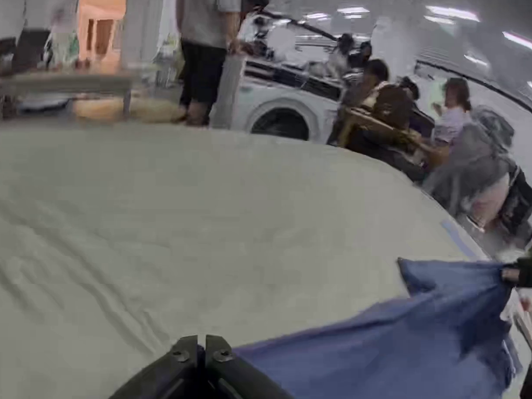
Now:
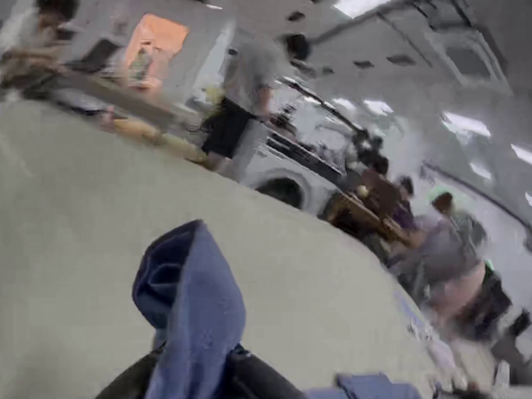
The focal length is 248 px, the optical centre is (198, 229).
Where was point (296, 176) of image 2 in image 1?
[292, 103]
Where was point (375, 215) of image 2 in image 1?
[390, 126]
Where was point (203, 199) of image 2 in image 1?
[183, 171]
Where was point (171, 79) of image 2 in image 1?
[129, 44]
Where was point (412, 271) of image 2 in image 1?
[447, 184]
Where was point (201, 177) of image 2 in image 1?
[178, 139]
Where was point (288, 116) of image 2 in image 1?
[262, 41]
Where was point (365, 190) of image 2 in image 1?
[373, 102]
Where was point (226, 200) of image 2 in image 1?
[215, 160]
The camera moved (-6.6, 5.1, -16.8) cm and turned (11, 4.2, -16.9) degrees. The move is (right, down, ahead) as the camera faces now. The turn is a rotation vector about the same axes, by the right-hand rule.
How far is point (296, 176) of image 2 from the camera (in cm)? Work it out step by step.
In image 1: (292, 103)
Lens distortion: too large to triangulate
Depth by eye ≈ 140.1 cm
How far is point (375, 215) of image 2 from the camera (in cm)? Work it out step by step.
In image 1: (390, 126)
Lens distortion: too large to triangulate
Depth by eye ≈ 144.5 cm
